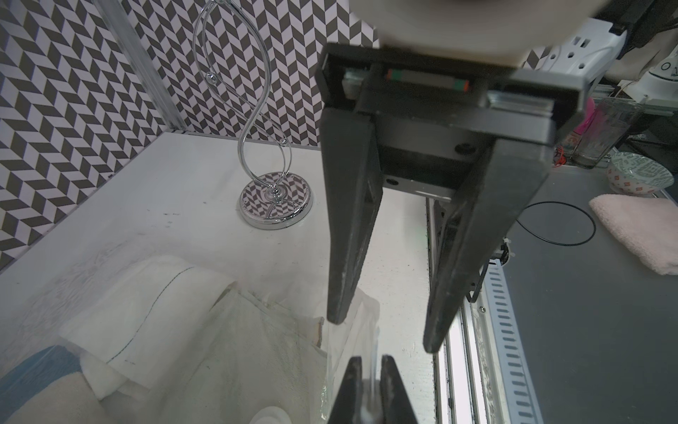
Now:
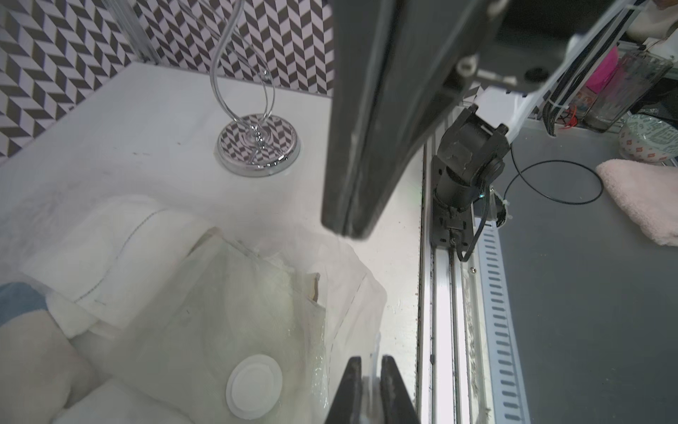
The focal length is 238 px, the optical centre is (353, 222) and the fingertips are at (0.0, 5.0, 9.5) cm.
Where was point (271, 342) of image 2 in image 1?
[280, 393]
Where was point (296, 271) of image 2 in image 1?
[302, 316]
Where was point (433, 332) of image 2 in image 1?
[449, 374]
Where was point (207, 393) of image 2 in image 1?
out of view
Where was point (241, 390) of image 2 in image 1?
out of view
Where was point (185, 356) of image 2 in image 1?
[207, 413]
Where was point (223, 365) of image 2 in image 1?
[238, 419]
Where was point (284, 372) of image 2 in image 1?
[293, 422]
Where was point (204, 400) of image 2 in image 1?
out of view
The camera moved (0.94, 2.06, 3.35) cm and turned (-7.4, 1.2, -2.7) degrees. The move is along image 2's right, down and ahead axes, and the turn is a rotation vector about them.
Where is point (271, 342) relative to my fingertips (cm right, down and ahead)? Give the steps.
Match in image 1: (280, 393)
Lens distortion: small
Corrected for the turn = (280, 393) rotated by (7.4, -1.2, 2.7) degrees = (274, 348)
Parallax in y = 348 − 342 = 6 px, too small to triangulate
Estimated depth ≈ 28.3 cm
Right of the camera ≈ -9.8 cm
Down from the camera ≈ 13.4 cm
From the fingertips = (right, down, depth) − fingertips = (-9.8, 13.4, 28.3) − (0.0, 5.0, 9.5) = (-9.8, 8.4, 18.8) cm
Between the fingers? no
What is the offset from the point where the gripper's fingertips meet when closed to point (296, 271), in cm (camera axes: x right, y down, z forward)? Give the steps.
Match in image 1: (302, 316)
Lens distortion: small
Corrected for the turn = (302, 316) rotated by (7.4, -1.2, 2.7) degrees = (295, 280)
Parallax in y = 280 − 271 = 9 px, too small to triangulate
Estimated depth ≈ 33.1 cm
Right of the camera ≈ -8.0 cm
Down from the camera ≈ 6.4 cm
From the fingertips = (right, down, depth) − fingertips = (-8.0, 6.4, 33.1) − (0.0, 5.0, 9.5) = (-8.0, 1.4, 23.6) cm
Between the fingers? no
